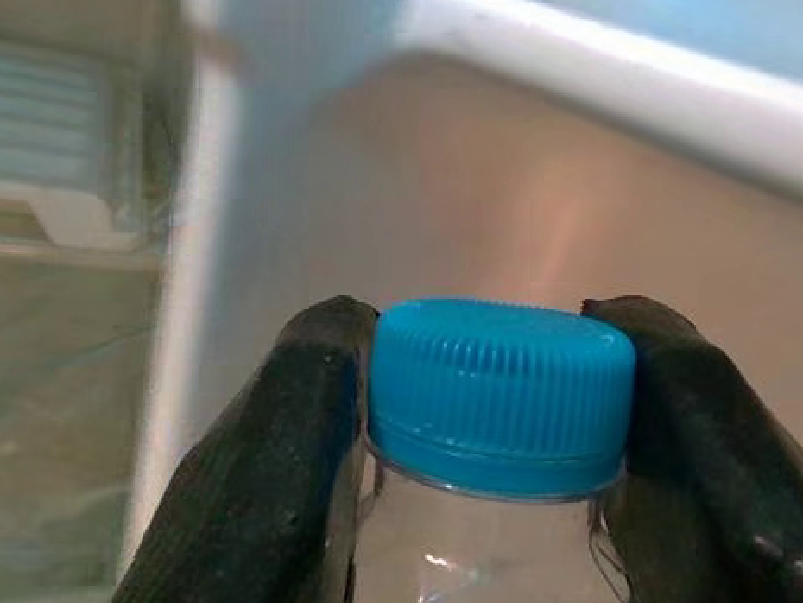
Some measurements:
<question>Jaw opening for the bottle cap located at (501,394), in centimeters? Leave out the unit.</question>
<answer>2.9</answer>
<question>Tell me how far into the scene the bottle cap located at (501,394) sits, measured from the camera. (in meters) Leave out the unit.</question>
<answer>0.072</answer>
